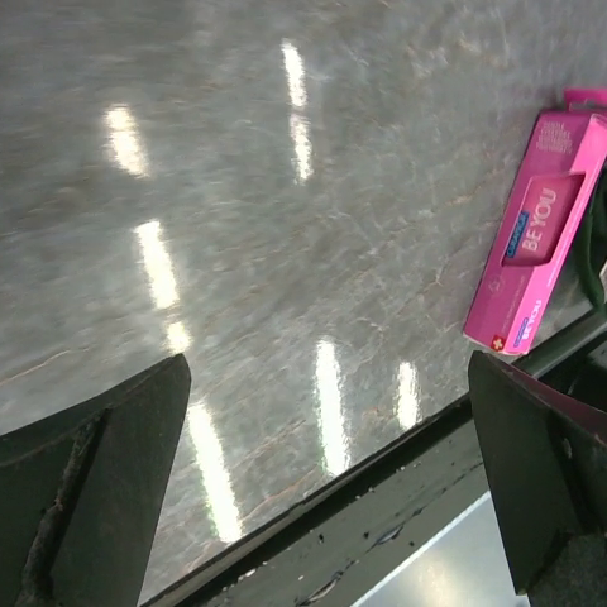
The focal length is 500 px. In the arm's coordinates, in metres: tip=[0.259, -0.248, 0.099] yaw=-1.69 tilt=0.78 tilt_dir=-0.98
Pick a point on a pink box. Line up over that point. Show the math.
Pink box: at (569, 144)
Where the gripper would land: (203, 281)
Offset right in the image ≈ 0.235 m
Offset up in the image ≈ 0.045 m
Image right, in the arm's axes = (cos(yaw), sin(yaw)) = (cos(-1.69), sin(-1.69)) = (-0.119, -0.993)
Image up, in the arm's axes = (-sin(yaw), cos(yaw)) = (0.993, -0.119)
Move = offset right · image right + offset up · image up = 0.235 · (-0.119, -0.993) + 0.045 · (0.993, -0.119) = (0.017, -0.239) m
Goal = tip + move = (0.259, -0.248) + (0.017, -0.239) = (0.276, -0.487) m
Length of the move = √(0.017² + (-0.239)²) = 0.240 m
Lined up already (within 0.02 m)? 0.240 ≥ 0.02, so no
